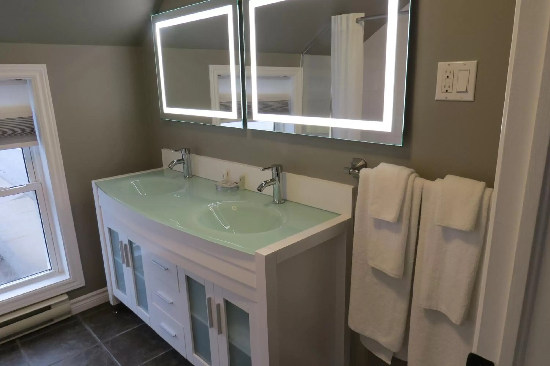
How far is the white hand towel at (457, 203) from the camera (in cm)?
105.5
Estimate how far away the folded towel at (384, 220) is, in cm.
125.4
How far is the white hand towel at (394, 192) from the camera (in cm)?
120.4
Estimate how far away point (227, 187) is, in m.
1.872
